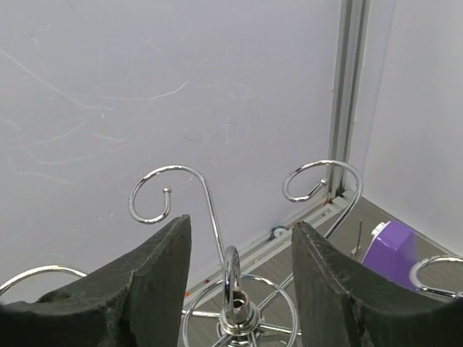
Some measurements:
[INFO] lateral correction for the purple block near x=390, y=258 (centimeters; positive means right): 14.7
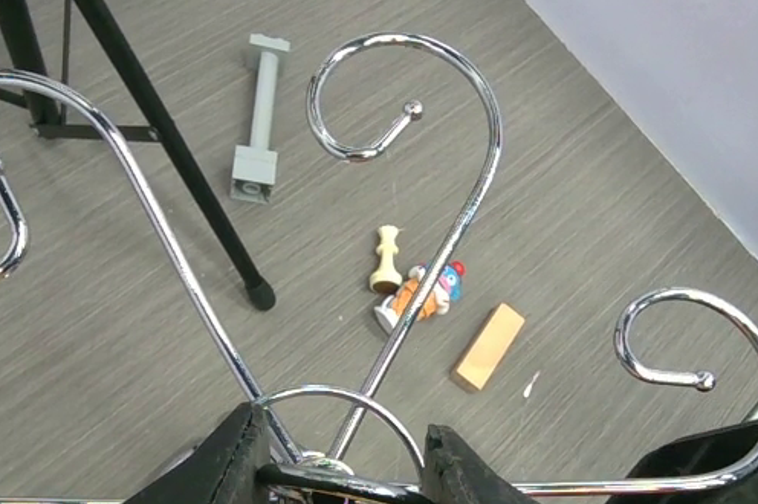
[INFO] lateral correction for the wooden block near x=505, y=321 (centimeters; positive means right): 11.5
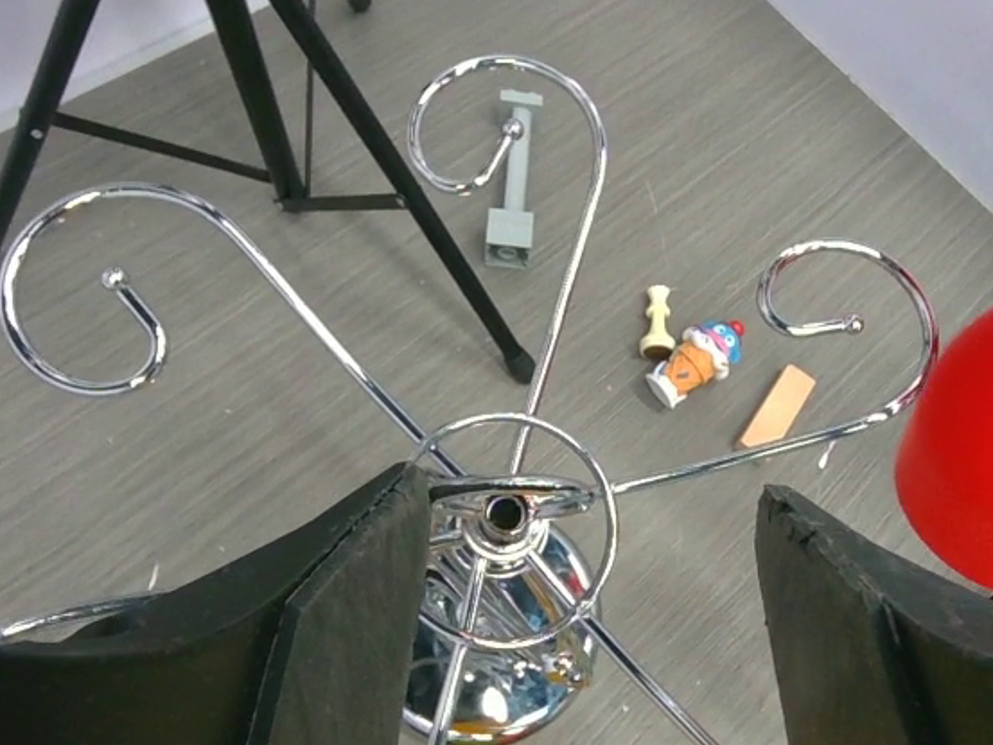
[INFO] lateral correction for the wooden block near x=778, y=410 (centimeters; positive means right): 12.3
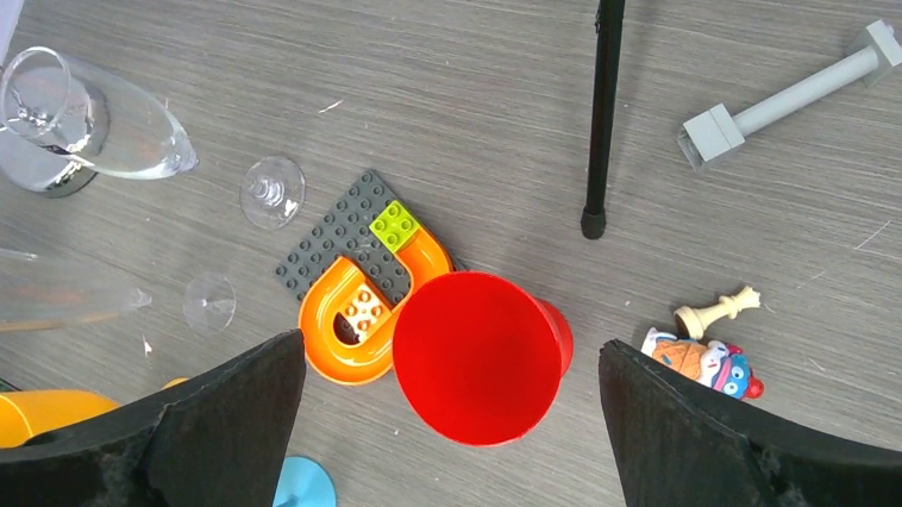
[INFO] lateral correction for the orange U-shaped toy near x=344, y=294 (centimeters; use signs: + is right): -9.0
